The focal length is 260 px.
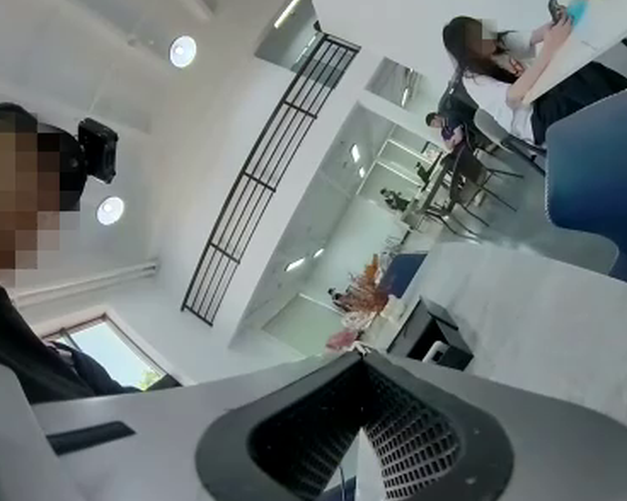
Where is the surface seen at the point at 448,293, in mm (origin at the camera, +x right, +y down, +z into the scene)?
(382, 131, 669)

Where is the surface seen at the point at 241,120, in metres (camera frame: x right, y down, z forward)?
(-1.333, -2.249, 4.225)

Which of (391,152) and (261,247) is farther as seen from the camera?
(391,152)

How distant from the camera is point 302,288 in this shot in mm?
6017

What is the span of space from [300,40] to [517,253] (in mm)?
5479

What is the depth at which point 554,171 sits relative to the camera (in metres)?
0.377

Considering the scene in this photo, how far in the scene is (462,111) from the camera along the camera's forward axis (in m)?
2.625

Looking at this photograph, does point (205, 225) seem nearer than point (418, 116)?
No

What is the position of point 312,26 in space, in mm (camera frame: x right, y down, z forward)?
(-188, -4291, 3988)

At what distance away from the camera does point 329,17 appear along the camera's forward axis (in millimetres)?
3015

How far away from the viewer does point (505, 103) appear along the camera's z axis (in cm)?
85.4

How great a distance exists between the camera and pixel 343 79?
369.3 centimetres

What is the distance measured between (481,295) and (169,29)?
5.671 meters

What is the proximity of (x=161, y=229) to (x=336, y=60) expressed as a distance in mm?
4556

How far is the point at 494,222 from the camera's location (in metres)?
2.007

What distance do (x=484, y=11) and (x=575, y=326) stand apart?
2.810 m

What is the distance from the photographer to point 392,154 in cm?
513.9

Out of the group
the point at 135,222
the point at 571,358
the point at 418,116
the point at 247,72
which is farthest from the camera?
the point at 135,222

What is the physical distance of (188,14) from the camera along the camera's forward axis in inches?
136.35

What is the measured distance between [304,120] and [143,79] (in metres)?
2.931

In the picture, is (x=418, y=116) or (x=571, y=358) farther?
(x=418, y=116)

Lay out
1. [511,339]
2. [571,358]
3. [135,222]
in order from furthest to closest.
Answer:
1. [135,222]
2. [511,339]
3. [571,358]

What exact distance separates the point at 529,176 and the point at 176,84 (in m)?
5.811
